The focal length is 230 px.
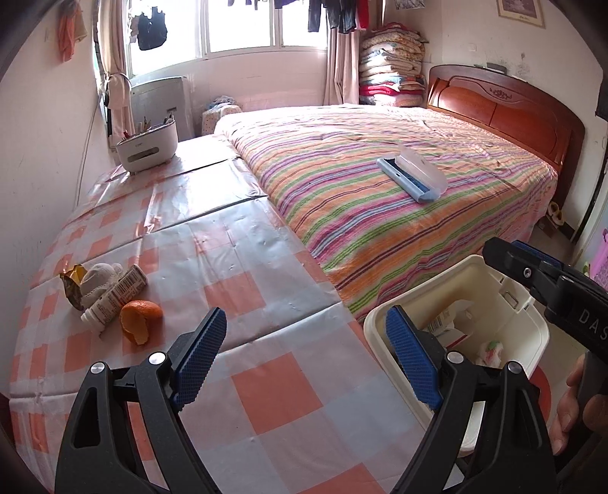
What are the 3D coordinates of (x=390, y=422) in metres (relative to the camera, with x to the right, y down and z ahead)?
(0.065, 0.131, 0.134)

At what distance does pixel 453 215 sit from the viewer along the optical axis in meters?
0.350

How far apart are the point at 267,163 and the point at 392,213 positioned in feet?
1.127

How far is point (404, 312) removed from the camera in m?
0.104

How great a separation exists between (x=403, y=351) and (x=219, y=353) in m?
0.159

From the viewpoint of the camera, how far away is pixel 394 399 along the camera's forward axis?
14.9 centimetres

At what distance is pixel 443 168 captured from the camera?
0.495 meters

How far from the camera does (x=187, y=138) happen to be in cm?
167.5

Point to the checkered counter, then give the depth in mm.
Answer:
[243, 296], 233 mm

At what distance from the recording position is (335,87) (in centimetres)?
224.8

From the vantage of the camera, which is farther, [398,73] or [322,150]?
[398,73]

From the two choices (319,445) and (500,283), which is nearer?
(319,445)

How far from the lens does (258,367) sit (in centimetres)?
17.6

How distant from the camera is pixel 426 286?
0.225 metres

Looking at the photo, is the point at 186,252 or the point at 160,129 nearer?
the point at 186,252

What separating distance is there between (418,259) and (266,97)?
104.30 inches

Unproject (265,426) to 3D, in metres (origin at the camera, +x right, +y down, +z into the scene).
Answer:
(-0.030, 0.132, 0.137)

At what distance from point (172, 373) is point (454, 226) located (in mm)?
425
